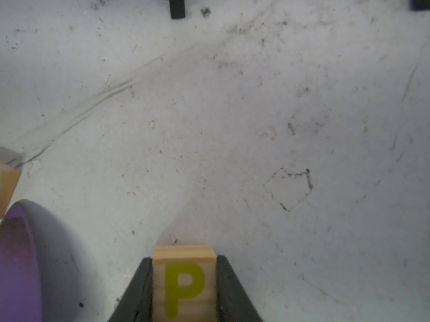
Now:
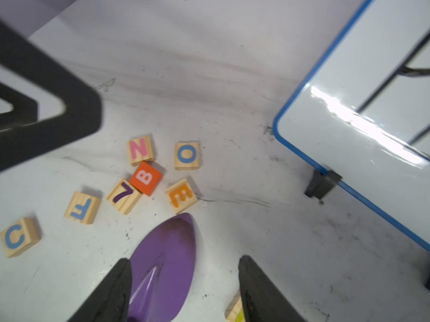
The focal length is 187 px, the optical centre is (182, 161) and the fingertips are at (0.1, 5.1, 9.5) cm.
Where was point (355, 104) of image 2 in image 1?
out of view
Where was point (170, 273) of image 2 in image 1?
out of view
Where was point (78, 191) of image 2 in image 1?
out of view
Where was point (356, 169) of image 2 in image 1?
out of view
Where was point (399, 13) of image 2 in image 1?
out of view
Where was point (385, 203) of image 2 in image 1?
out of view
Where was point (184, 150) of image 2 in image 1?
out of view
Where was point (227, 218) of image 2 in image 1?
[83, 157]
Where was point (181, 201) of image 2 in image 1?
out of view
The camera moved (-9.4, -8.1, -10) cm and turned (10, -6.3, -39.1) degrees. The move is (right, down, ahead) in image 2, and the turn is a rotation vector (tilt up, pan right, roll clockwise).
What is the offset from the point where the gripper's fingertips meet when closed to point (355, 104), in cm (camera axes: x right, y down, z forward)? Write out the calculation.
In image 1: out of view, so can't triangulate
Estimated depth ~ 19.1 cm
Right of the camera ~ 17.7 cm
Down from the camera ~ -5.4 cm
Offset = (right, down, depth) - fingertips = (17.7, -5.4, 19.1) - (0.1, 5.1, 9.5) = (17.6, -10.5, 9.6) cm
Between the fingers? no
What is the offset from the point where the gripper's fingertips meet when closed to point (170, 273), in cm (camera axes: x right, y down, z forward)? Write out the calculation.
In image 1: out of view, so can't triangulate
Estimated depth ~ 18.3 cm
Right of the camera ~ -1.2 cm
Down from the camera ~ 10.2 cm
Offset = (right, down, depth) - fingertips = (-1.2, 10.2, 18.3) - (0.1, 5.1, 9.5) = (-1.3, 5.1, 8.8) cm
Between the fingers? no
